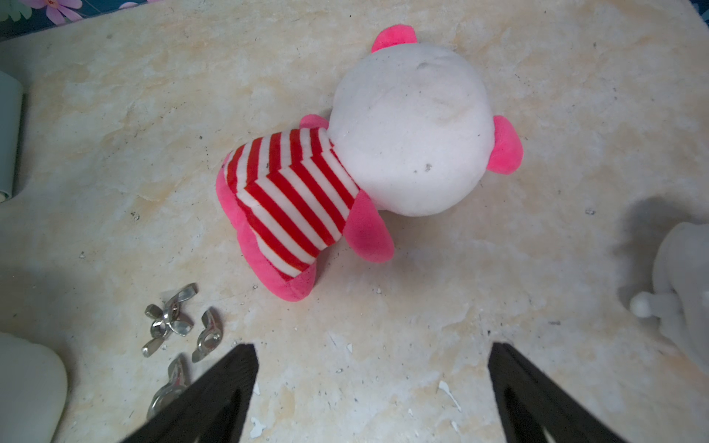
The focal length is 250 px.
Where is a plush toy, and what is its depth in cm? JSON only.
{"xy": [407, 146], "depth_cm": 13.8}
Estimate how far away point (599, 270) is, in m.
0.182
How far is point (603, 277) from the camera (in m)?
0.180
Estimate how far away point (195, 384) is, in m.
0.079
